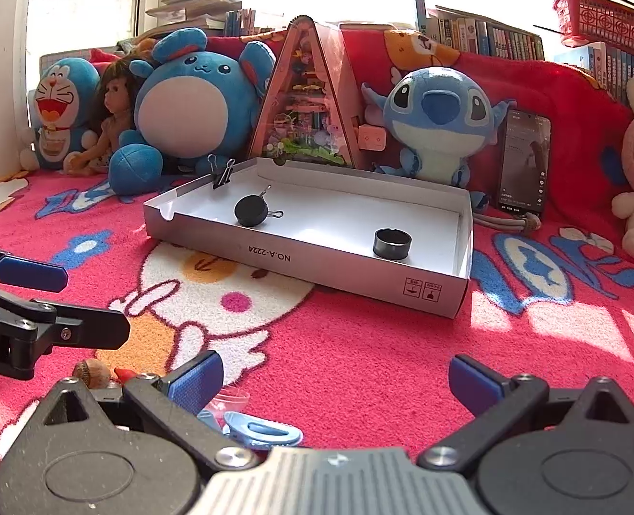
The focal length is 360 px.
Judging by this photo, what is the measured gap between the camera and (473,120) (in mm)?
392

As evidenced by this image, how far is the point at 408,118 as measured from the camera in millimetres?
416

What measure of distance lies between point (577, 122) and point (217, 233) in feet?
1.713

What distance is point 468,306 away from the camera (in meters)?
0.263

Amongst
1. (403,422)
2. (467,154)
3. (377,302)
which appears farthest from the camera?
(467,154)

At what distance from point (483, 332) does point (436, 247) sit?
12.7 centimetres

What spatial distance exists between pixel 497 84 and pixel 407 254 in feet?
1.156

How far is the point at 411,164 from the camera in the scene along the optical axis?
0.440 meters

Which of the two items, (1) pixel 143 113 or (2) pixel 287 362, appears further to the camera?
(1) pixel 143 113

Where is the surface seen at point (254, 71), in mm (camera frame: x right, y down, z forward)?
(-97, -281, 483)

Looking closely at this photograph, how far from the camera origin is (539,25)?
458 millimetres

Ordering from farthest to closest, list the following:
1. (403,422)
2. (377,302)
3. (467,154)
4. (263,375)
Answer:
(467,154) → (377,302) → (263,375) → (403,422)

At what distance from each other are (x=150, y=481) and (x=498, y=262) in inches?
13.59

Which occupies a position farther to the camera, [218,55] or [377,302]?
[218,55]

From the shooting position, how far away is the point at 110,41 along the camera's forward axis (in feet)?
2.331

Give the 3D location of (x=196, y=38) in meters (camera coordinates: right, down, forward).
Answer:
(-0.192, -0.342, 0.461)

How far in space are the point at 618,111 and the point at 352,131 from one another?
432 millimetres

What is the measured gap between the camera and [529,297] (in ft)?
0.881

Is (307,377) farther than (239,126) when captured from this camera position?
No

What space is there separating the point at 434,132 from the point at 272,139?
0.236 metres

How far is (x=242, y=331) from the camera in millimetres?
229

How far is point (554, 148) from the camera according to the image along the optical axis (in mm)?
434

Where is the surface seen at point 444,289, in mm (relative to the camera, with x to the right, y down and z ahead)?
(89, 22, 239)
